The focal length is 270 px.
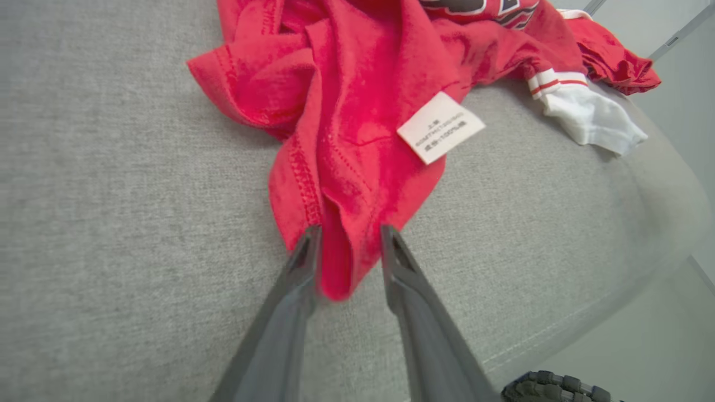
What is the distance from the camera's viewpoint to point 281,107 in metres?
0.111

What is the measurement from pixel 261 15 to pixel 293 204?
0.327 feet

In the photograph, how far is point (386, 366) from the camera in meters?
0.109

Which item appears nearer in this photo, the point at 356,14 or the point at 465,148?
the point at 356,14

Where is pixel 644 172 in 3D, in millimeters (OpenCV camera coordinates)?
(313, -45, 286)

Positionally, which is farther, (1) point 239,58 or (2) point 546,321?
(2) point 546,321

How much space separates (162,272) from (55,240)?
0.034 m

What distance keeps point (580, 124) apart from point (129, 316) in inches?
12.60

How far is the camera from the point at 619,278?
0.627ft

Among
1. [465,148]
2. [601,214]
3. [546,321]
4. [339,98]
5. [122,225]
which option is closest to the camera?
[122,225]

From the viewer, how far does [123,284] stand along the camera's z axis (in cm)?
8.6

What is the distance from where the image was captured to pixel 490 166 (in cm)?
18.2

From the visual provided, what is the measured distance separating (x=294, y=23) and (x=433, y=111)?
0.311 feet

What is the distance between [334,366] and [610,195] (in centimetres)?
27.2

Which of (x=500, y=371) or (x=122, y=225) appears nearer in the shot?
(x=122, y=225)

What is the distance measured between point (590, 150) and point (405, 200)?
0.238m

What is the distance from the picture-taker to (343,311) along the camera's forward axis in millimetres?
111

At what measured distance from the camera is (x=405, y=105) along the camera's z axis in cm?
13.2

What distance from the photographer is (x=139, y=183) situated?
0.325 ft

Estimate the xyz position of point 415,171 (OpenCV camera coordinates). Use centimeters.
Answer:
(2.6, -1.9, 12.4)

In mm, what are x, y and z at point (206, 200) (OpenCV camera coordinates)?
(-60, -5, 106)

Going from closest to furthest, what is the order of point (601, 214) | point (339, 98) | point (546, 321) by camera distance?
point (339, 98), point (546, 321), point (601, 214)

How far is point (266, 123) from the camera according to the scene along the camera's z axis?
0.110 meters
